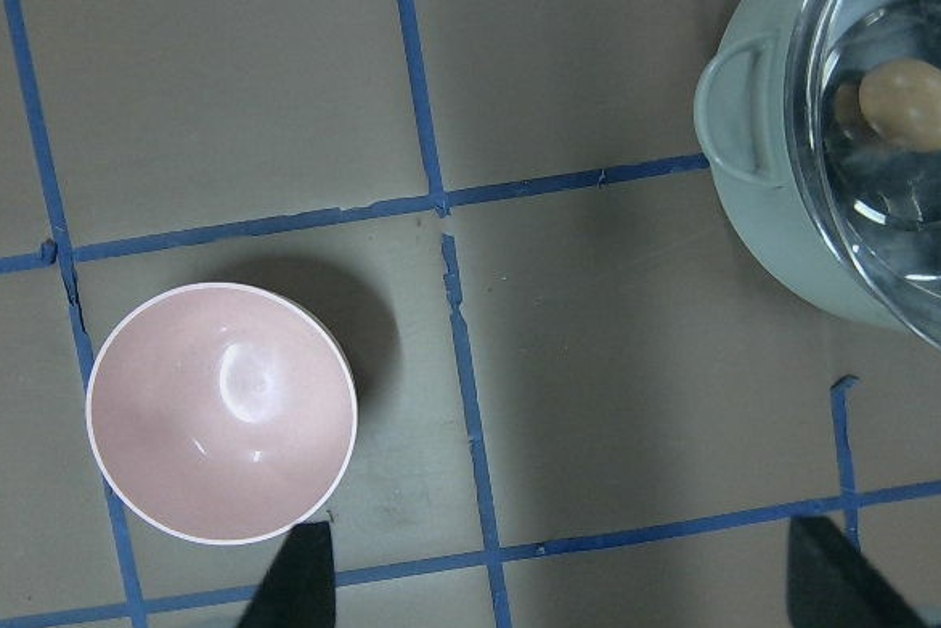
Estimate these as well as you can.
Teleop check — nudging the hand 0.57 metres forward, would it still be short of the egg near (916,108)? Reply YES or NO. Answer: NO
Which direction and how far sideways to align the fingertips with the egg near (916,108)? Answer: 8.1 inches right.
